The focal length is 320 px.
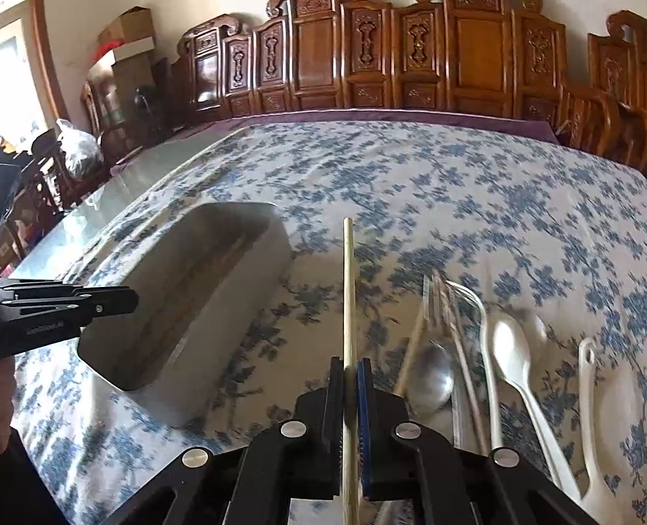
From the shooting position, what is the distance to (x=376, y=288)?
0.859 ft

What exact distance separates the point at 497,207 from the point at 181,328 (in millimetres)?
362

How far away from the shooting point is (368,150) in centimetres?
50.0

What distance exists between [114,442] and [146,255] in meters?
0.17

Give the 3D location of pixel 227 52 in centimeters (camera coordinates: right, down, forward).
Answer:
(-54.3, -115.5, 138.9)

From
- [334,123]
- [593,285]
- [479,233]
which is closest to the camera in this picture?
[593,285]

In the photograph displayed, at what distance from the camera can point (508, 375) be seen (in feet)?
0.53

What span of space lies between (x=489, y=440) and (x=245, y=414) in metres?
0.16

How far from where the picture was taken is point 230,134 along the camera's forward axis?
0.75 m

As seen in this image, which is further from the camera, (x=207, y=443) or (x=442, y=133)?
(x=442, y=133)

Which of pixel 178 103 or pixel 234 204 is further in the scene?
pixel 178 103

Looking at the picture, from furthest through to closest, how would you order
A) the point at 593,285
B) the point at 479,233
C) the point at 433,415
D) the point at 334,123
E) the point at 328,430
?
1. the point at 334,123
2. the point at 479,233
3. the point at 593,285
4. the point at 433,415
5. the point at 328,430

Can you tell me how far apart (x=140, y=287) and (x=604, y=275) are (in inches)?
18.02

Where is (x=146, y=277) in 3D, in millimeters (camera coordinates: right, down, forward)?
(-174, 11, 273)

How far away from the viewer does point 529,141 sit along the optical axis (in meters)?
0.49

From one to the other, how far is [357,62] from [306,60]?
0.25 m

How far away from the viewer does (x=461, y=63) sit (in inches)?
37.71

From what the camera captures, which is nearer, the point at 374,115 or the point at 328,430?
the point at 328,430

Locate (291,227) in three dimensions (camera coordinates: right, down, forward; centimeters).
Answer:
(-3.7, -4.1, 35.6)

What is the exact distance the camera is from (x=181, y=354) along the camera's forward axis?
17.6 cm

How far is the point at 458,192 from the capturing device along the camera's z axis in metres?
0.36

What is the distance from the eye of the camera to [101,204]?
0.62 meters

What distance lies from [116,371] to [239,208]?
203 millimetres
